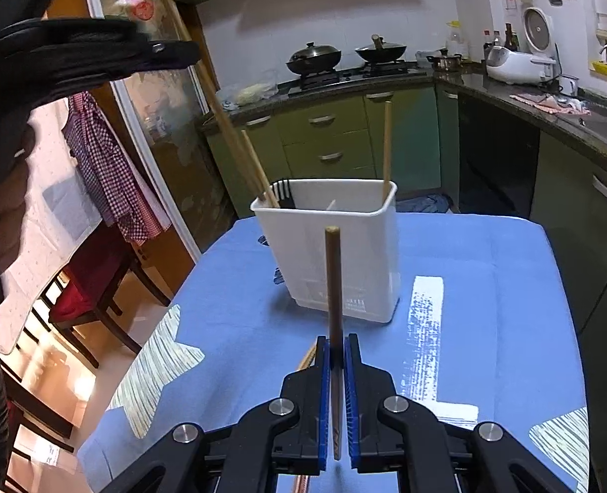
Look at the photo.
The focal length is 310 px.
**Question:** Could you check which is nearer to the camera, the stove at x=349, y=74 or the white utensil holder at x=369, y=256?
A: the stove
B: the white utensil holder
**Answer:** B: the white utensil holder

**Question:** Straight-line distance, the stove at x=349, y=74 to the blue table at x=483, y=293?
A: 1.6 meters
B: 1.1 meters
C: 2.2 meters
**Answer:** A: 1.6 meters

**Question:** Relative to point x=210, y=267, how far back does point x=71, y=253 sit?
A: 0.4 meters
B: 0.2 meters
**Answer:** A: 0.4 meters

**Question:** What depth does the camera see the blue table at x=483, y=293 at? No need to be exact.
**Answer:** 0.3 meters

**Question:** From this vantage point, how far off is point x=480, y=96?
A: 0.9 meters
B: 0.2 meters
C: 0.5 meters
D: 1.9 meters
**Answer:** A: 0.9 meters

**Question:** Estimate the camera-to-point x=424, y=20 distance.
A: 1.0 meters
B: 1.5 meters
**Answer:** B: 1.5 meters

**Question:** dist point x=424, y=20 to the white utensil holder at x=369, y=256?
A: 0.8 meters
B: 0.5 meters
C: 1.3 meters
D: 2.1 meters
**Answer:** D: 2.1 meters

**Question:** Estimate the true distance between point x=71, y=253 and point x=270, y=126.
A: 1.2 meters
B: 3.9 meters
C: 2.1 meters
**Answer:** A: 1.2 meters

